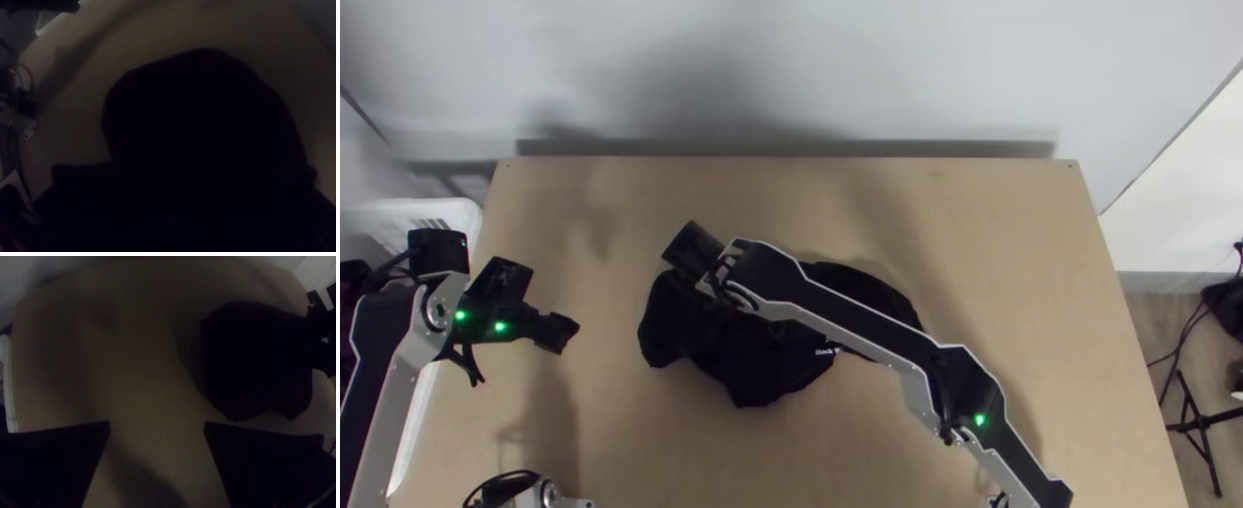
Camera distance of point column 94, row 36? -> 27.1 centimetres, roughly.
Camera distance of the t-shirt near column 204, row 112? -> 21.8 centimetres, roughly.
Camera distance of point column 63, row 90? -> 25.9 centimetres, roughly.
Camera distance of point column 247, row 12? -> 23.9 centimetres, roughly.
Camera distance of point column 212, row 22? -> 24.3 centimetres, roughly.
Camera distance of point column 296, row 54? -> 21.2 centimetres, roughly.
